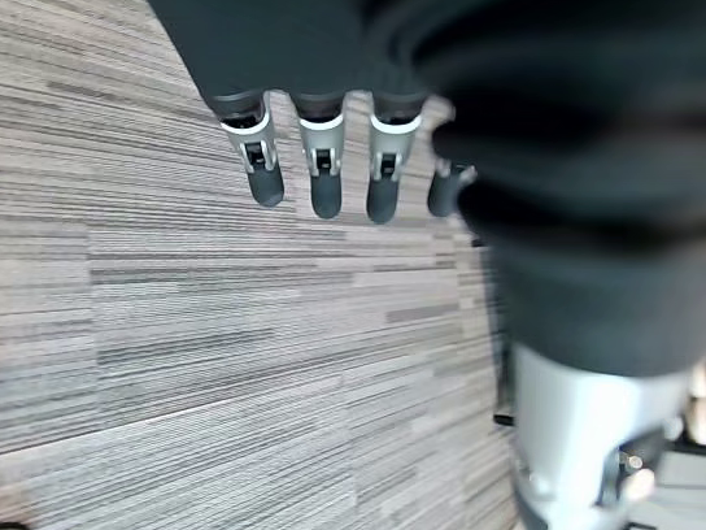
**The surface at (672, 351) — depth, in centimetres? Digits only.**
7.2

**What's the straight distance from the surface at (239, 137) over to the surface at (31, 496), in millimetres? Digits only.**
598

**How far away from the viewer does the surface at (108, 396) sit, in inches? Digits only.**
22.3

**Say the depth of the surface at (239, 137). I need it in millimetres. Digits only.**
130

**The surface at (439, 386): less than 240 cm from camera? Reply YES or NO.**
YES

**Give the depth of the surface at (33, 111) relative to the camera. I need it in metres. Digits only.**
0.555

